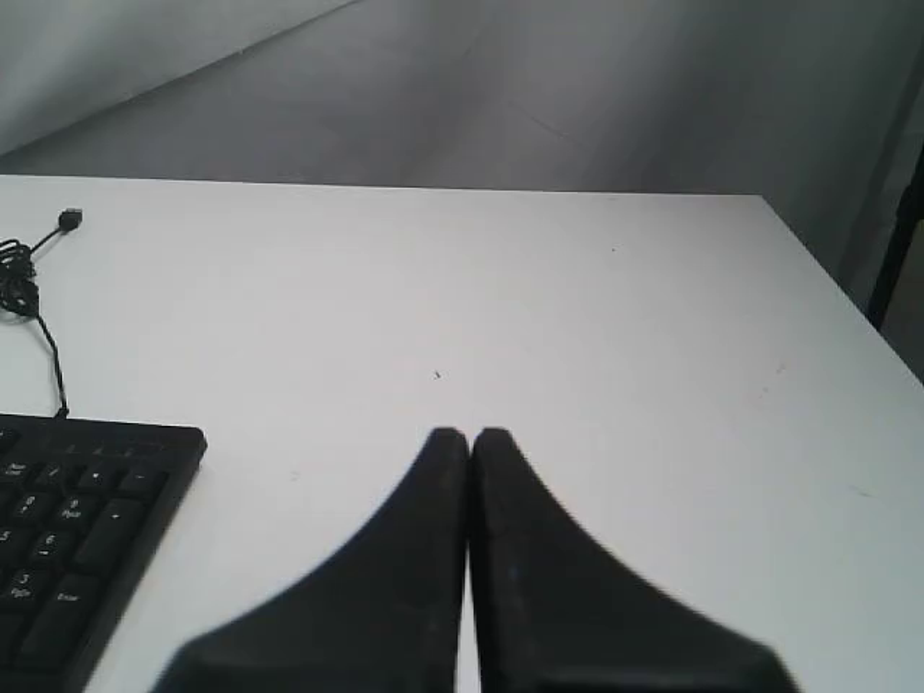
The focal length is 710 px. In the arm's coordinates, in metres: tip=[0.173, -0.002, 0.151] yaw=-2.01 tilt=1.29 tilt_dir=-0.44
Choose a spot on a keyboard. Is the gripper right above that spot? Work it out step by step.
Keyboard: pixel (74, 540)
Going straight down, the gripper lands: below the picture
Gap right in the picture ≈ -0.156 m
Gap up in the picture ≈ 0.109 m
Picture right, in the arm's axes = (cos(yaw), sin(yaw)) = (cos(-2.01), sin(-2.01)) = (-0.425, -0.905)
Picture up, in the arm's axes = (-sin(yaw), cos(yaw)) = (0.905, -0.425)
Move = gap right · picture right + gap up · picture up = -0.156 · (-0.425, -0.905) + 0.109 · (0.905, -0.425) = (0.165, 0.095) m
New position = tip + move = (0.173, -0.002) + (0.165, 0.095) = (0.338, 0.093) m
Length of the move = √(0.165² + 0.095²) = 0.190 m
Lined up (within 0.02 m)? 0.190 ≥ 0.02, so no
